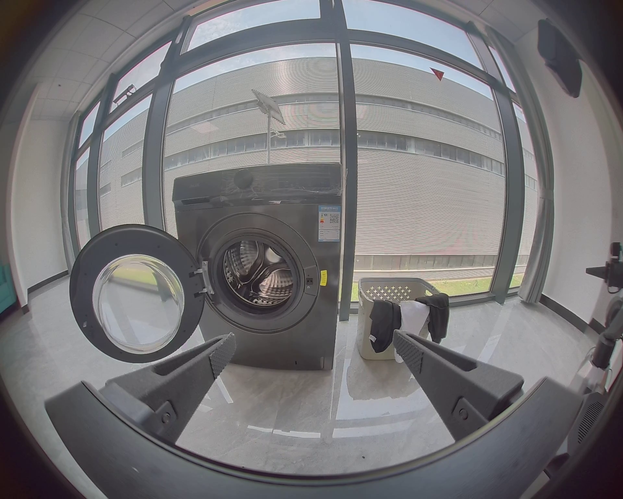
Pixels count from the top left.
Q: How much distance lies between the point at [387, 178] and the point at [211, 310], point to point? [cm] Format: JSON
A: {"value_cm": 114.8}
Q: Check whether the distance from the camera to the point at [274, 375] exceeds 120 centimeters. Format: JSON
A: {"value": false}
Q: What's the distance to the point at [387, 178] from the camera position? [cm] Format: JSON
A: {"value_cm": 93.3}
